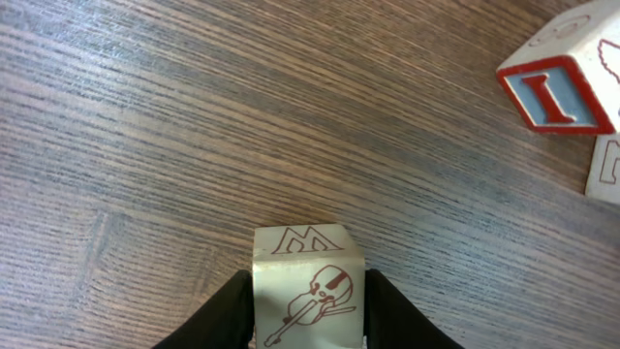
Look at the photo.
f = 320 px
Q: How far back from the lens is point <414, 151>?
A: around 11.5cm
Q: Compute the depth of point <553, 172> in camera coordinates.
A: around 12.3cm
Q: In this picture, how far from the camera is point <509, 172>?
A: around 12.1cm
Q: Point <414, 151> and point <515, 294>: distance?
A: around 7.7cm
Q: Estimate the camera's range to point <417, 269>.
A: around 12.2cm
